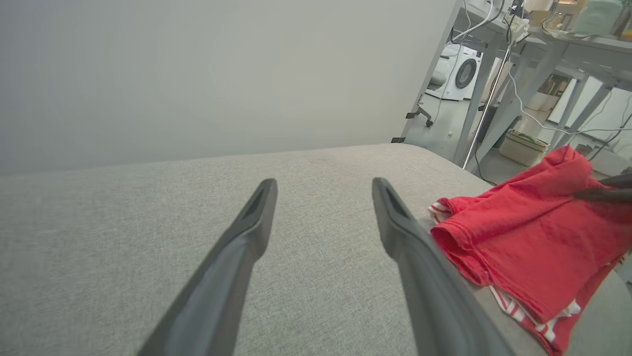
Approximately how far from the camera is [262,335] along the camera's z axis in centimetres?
17.1

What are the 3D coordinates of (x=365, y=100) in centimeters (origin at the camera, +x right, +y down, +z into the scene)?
(14.4, -20.2, 69.4)

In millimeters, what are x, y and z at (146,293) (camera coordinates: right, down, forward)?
(-128, 94, 177)

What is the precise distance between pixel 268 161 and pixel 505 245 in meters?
0.343

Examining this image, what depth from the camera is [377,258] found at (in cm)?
25.4

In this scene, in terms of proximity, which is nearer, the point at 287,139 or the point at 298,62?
the point at 298,62

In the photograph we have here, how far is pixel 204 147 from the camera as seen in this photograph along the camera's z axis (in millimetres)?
527

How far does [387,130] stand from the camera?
81.5 cm

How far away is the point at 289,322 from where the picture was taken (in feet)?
0.597

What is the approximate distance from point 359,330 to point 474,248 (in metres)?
0.185

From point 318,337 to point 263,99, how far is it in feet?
1.578

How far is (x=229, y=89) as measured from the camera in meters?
0.494

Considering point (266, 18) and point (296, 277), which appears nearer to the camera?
point (296, 277)

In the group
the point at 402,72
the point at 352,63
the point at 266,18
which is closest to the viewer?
the point at 266,18

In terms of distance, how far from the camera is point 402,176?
0.436 metres

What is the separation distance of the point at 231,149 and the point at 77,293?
0.427 metres

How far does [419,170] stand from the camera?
1.575ft

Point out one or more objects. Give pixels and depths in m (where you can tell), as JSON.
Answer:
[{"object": "garment", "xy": [533, 242], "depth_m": 0.272}, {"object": "washing machine", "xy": [462, 71]}]
